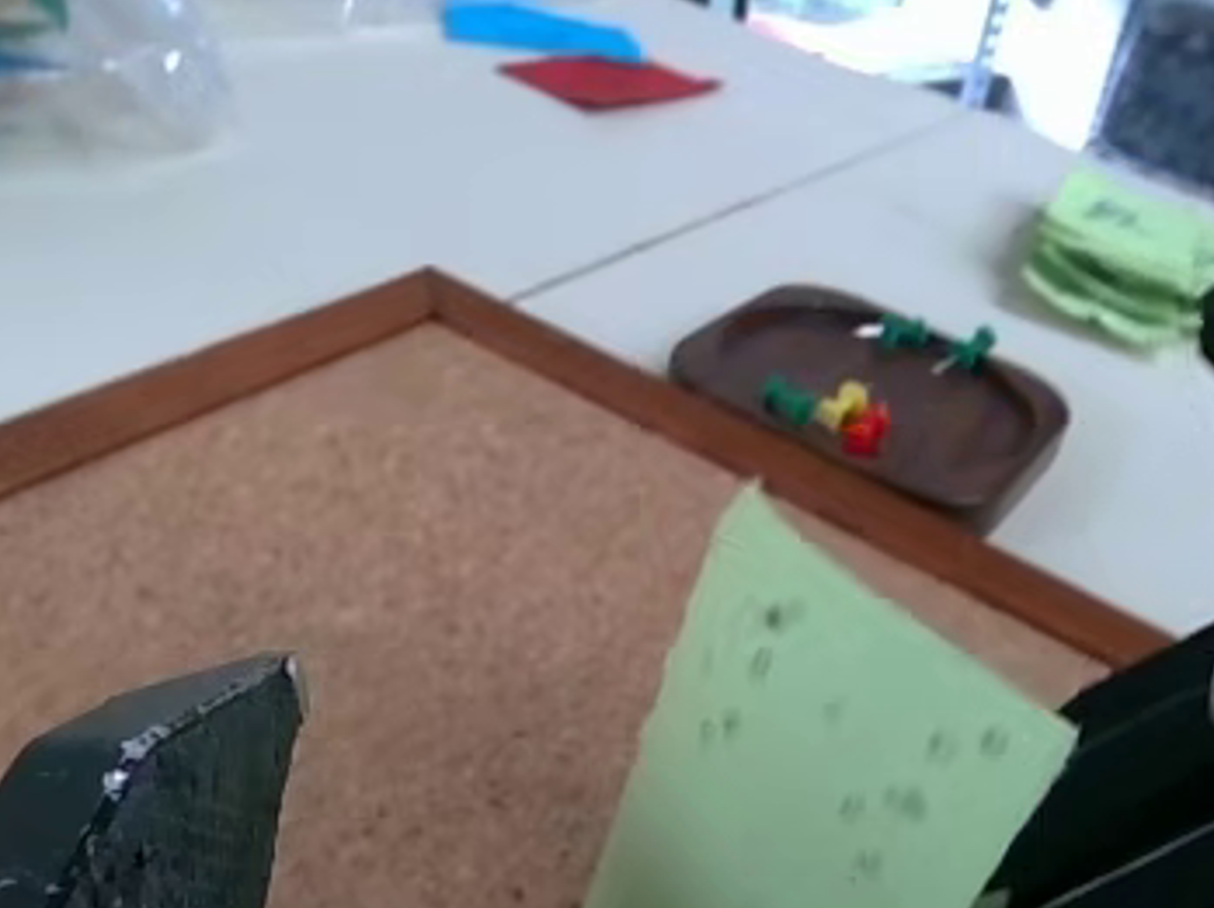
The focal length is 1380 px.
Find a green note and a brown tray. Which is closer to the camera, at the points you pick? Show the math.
Green note: pixel (836, 774), depth: about 10.5 cm
Brown tray: pixel (968, 443), depth: about 32.0 cm
Depths: 10.5 < 32.0
Closer: green note
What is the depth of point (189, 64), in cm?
40.0
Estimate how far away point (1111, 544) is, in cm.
31.6
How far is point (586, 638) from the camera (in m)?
0.249
